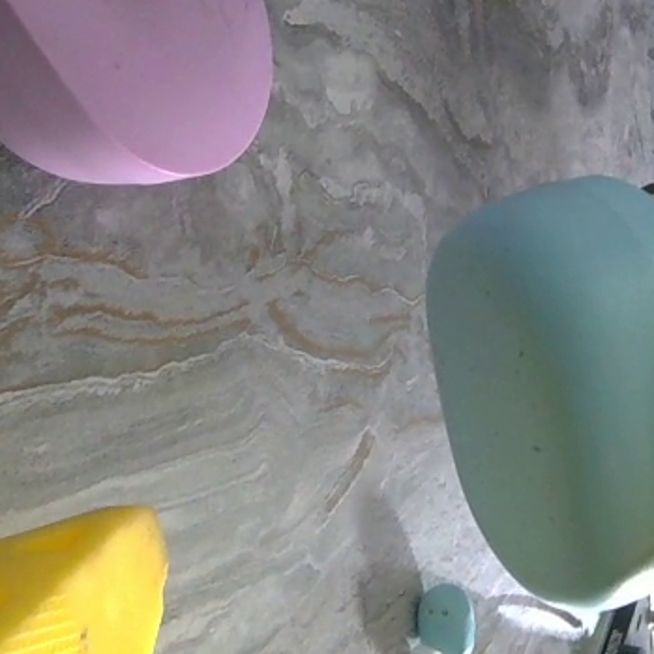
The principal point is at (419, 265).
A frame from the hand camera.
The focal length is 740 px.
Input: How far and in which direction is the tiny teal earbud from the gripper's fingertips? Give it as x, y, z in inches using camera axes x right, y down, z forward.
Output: [0.2, 2.3, 4.2]
